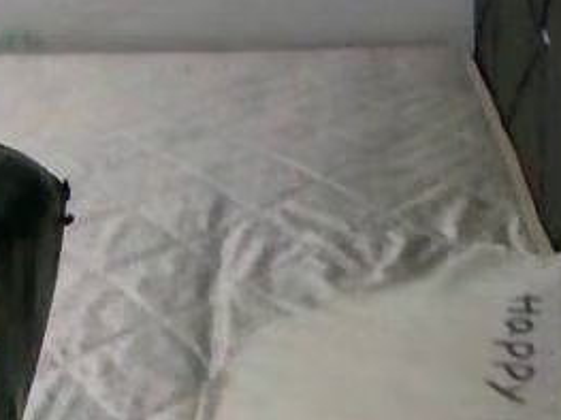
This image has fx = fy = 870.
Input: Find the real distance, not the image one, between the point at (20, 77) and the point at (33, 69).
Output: The distance is about 3.1 centimeters.
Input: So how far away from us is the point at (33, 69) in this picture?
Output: The point at (33, 69) sits about 128.8 centimeters away.
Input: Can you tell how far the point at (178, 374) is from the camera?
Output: Roughly 70.7 centimeters.
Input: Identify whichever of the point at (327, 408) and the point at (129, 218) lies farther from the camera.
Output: The point at (129, 218) is further away.
